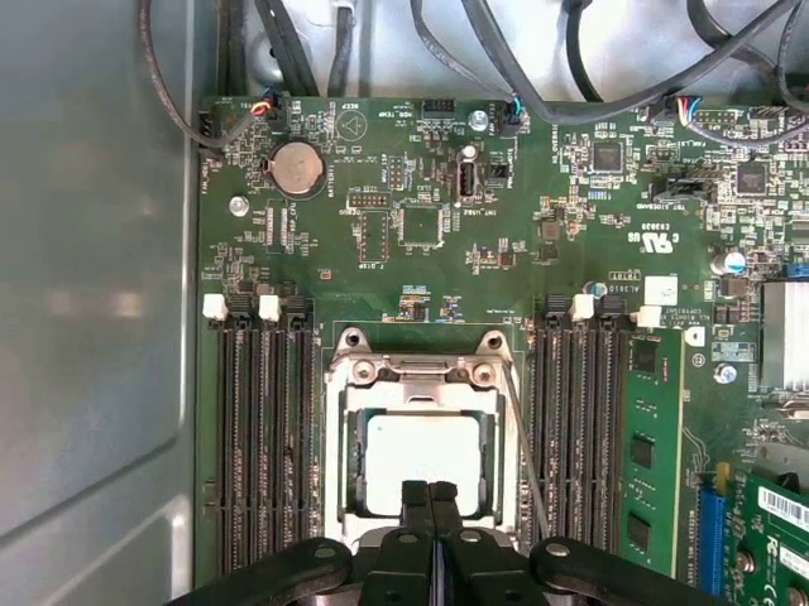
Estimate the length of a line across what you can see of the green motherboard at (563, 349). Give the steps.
Real size: about 22.9 cm
Edges: (198, 337), (794, 358)
Size in the image = sqrt((794 - 198)^2 + (358 - 337)^2) = 596 px
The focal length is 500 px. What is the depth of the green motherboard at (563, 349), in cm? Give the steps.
Distance = focal length * real size / size in the image = 500 * 22.9 / 596 = 19.2 cm
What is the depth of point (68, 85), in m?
0.126
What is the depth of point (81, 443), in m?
0.133
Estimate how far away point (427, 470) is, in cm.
19.0
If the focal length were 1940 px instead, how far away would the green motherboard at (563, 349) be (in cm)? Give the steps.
Distance = focal length * real size / size in the image = 1940 * 22.9 / 596 = 74.5 cm
